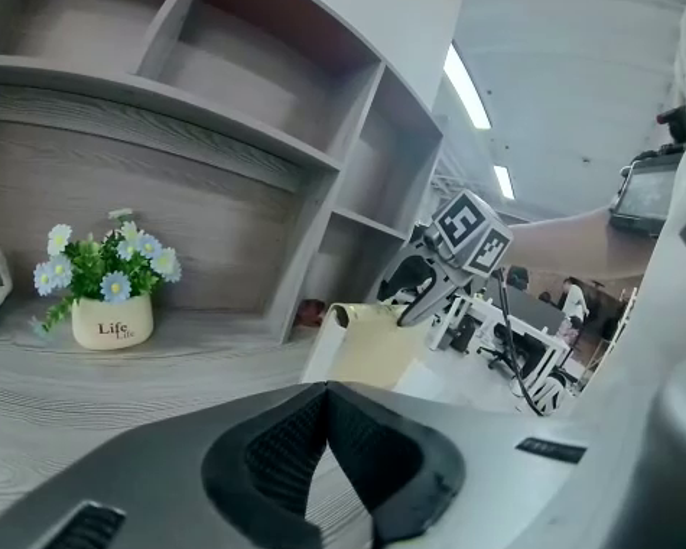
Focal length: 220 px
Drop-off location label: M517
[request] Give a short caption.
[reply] Robot gripper near a wooden shelf unit
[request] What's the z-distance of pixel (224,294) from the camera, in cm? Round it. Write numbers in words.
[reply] Forty-two centimetres
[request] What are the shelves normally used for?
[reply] They are normally used for storing or displaying things.
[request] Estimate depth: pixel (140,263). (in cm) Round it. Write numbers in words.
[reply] Twenty centimetres
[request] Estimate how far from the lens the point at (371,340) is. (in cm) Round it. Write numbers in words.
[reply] Thirty centimetres
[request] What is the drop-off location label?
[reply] The drop-off location label is M517.
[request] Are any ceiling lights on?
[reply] Yes, there are bright ceiling lights on.
